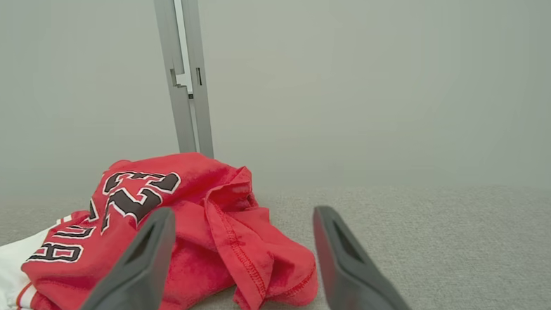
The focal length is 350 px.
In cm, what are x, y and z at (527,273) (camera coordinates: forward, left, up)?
(31.2, -21.6, -10.2)

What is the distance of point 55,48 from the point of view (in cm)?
68.4

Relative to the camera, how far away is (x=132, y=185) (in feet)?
0.993

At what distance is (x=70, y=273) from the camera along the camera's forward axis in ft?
0.803

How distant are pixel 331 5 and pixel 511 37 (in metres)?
0.328

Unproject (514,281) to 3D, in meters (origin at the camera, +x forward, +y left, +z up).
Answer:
(0.302, -0.200, -0.106)

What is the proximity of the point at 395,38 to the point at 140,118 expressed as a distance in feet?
1.737

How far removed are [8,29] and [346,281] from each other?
34.16 inches

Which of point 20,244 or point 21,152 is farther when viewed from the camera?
point 21,152

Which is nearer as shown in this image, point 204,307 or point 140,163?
point 204,307

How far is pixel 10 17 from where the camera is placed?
662 millimetres

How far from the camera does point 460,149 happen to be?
762 mm

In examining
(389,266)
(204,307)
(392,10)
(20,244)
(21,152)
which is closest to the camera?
(204,307)

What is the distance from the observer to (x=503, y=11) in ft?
2.214

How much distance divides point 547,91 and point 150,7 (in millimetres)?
770

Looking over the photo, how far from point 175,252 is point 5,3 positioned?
714 millimetres

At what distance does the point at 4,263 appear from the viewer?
297 mm

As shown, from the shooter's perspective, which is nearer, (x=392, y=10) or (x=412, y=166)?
(x=392, y=10)

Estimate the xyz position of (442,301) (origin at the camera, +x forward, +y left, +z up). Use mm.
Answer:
(278, -131, -115)

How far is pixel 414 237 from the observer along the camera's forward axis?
360 millimetres

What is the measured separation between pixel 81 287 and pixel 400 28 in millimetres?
664

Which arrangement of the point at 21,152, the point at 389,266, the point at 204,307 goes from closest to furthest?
the point at 204,307 < the point at 389,266 < the point at 21,152

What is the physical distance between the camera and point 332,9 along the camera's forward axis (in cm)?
67.2
